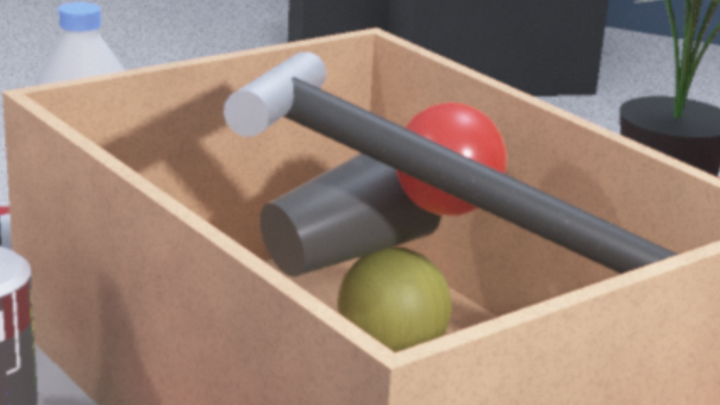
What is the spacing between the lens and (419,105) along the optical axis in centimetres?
101.0

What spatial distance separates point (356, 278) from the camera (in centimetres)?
89.3

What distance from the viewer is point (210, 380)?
0.731 meters

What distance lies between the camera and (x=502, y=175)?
31.57 inches

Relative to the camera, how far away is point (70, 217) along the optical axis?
2.738ft

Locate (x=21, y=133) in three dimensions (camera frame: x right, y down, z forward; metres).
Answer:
(-0.212, -0.043, 0.868)

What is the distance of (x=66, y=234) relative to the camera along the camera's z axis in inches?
33.24

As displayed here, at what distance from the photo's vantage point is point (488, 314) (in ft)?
3.252

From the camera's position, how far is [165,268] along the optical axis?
2.449ft

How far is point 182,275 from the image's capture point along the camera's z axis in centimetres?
73.2
